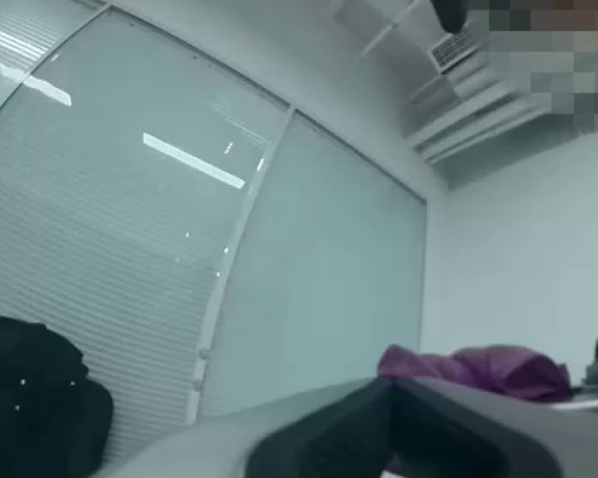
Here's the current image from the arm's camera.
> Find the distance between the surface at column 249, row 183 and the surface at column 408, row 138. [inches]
approximately 49.7 inches
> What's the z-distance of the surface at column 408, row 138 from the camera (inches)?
approximately 68.2 inches
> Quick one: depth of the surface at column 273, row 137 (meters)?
approximately 1.253 meters
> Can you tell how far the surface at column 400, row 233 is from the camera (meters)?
approximately 1.463 meters
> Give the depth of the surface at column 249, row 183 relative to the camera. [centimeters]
approximately 114.1 centimeters
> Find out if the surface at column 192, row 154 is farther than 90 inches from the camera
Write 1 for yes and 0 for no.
0
